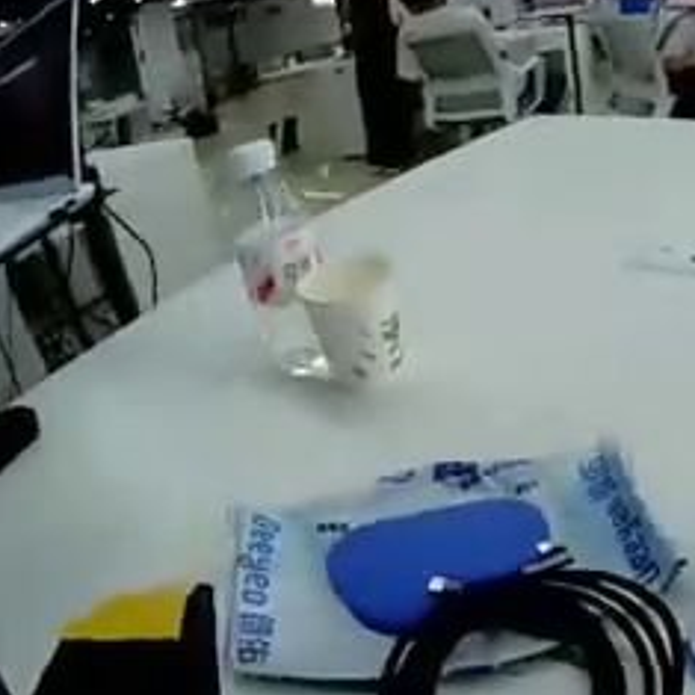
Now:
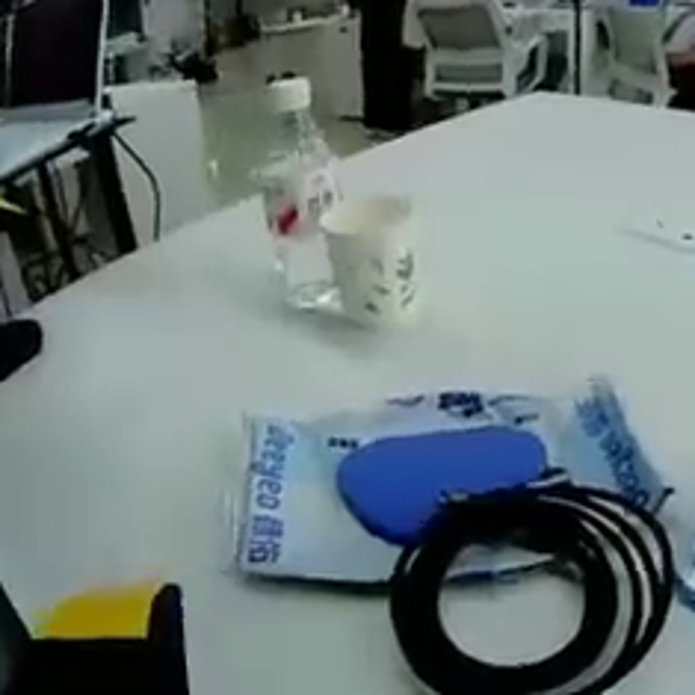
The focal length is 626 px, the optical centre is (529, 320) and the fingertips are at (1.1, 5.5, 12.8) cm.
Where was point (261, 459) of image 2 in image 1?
[247, 552]
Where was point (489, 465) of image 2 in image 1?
[486, 544]
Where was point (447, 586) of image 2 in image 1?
[443, 682]
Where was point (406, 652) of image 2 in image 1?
out of view
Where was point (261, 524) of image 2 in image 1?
[249, 622]
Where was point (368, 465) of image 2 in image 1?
[357, 553]
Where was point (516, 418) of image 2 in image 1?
[515, 487]
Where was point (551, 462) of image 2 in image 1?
[552, 537]
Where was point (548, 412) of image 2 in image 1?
[550, 478]
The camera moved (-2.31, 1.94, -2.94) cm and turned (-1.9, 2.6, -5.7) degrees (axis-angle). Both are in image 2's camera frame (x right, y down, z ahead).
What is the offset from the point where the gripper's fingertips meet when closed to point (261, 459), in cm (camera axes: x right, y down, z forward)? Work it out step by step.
In image 1: (247, 552)
Lens distortion: too large to triangulate
Depth: about 30.3 cm
Right of the camera: about -14.1 cm
Down from the camera: about 7.4 cm
From the fingertips = (right, down, depth) - fingertips = (-14.1, 7.4, 30.3) - (1.1, 5.5, 12.8) = (-15.2, 1.9, 17.5) cm
Between the fingers? no
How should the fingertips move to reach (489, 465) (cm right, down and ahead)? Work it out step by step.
In image 1: (486, 544)
Lens distortion: small
With the camera's turn undone = (486, 544) rotated by (1.9, -2.6, 5.7) degrees = (437, 515)
Disparity in x = 437 - 489 = -52 px
Pixels from centre = 437 - 529 = -92 px
Depth = (focal length * move right - pixels from centre * move ahead) / disparity = (626 * (-2.31) - (-92) * (-2.94)) / (-52) = (-1446.06 - 270.48) / (-52) = -1716.54 / (-52) = 33.0 cm
Right of the camera: about -2.2 cm
Down from the camera: about 7.8 cm
From the fingertips = (right, down, depth) - fingertips = (-2.2, 7.8, 33.0) - (1.1, 5.5, 12.8) = (-3.3, 2.3, 20.2) cm
Between the fingers? no
